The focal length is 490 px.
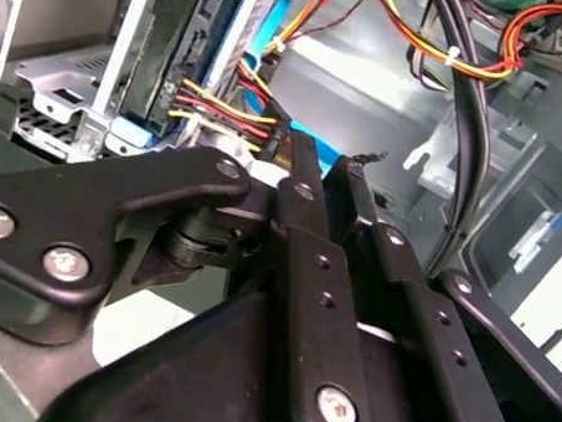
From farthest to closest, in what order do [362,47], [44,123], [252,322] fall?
[362,47] > [44,123] > [252,322]

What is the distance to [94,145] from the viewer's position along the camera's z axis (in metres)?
0.216

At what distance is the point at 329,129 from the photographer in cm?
36.0

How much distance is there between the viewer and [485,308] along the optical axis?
0.113m

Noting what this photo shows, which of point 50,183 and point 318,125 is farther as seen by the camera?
point 318,125

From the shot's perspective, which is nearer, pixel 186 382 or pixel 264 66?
pixel 186 382

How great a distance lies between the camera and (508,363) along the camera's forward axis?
4.02 inches

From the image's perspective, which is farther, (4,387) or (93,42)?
(93,42)

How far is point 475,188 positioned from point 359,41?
0.502 feet

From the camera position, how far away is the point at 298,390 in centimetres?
6.3

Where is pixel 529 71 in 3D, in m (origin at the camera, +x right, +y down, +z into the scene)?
(0.146, -0.082, 0.287)

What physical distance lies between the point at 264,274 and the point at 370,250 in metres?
0.031

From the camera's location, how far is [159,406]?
6.0 centimetres

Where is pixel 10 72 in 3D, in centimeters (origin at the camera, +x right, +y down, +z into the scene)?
(-11.5, -5.9, 20.6)

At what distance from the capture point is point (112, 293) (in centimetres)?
9.0

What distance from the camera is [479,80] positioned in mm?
242

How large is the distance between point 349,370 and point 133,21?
175mm

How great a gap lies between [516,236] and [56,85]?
21.8 cm

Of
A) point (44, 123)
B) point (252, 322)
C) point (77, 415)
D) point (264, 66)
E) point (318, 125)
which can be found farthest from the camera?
point (318, 125)

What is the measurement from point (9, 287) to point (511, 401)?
0.312 ft

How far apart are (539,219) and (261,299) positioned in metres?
0.153

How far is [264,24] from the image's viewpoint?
26.1 cm

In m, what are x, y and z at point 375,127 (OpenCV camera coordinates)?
(0.068, -0.061, 0.355)
